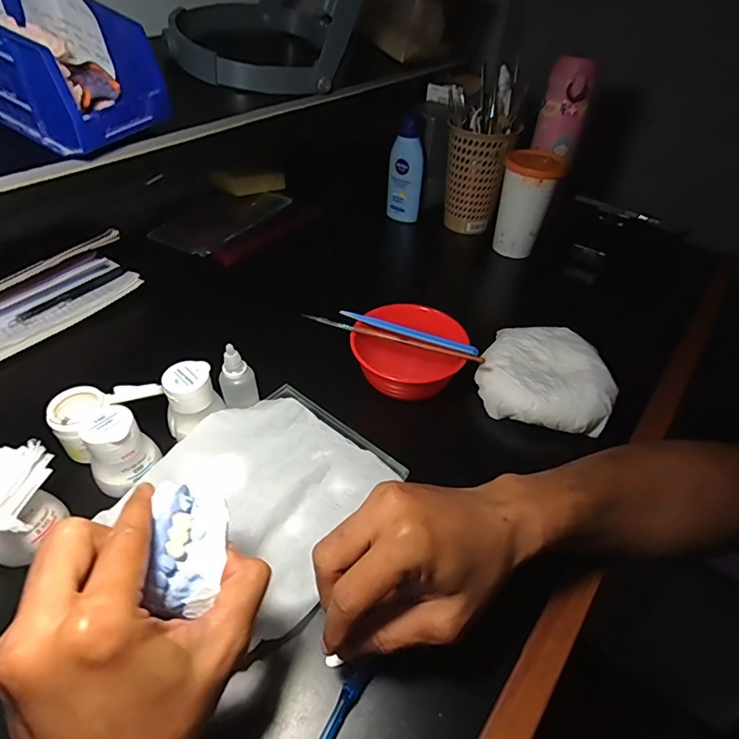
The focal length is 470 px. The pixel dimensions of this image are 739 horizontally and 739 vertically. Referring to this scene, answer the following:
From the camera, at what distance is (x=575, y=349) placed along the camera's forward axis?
45.1 centimetres

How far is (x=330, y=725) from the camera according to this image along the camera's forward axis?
0.868 ft

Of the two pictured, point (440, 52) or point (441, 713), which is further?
point (440, 52)

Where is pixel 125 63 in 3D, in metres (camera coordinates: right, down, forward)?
(-0.213, -0.267, 0.408)

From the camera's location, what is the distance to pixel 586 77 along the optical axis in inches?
22.07

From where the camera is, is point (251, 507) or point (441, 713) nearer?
point (441, 713)

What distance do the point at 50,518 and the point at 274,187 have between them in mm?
595

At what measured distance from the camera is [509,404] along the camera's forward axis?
0.42m

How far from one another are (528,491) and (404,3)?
67.9 cm

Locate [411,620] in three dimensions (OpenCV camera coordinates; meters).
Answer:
(0.023, 0.138, 0.257)

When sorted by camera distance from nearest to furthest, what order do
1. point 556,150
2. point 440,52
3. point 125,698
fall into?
point 125,698, point 556,150, point 440,52

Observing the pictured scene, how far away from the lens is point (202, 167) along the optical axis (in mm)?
674

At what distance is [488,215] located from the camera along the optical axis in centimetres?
67.7

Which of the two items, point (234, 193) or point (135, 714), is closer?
point (135, 714)

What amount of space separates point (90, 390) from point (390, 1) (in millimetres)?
642

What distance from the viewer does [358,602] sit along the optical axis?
0.24 metres

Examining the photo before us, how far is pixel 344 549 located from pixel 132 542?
4.18 inches

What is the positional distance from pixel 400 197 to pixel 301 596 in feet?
1.87

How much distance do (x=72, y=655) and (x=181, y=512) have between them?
0.284ft

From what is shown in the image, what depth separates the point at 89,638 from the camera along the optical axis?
0.565ft

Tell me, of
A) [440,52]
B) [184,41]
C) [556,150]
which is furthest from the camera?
[440,52]

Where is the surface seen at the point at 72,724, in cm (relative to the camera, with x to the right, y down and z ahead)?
(-10.9, 13.0, 17.1)

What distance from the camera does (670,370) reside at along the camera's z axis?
34.21 inches
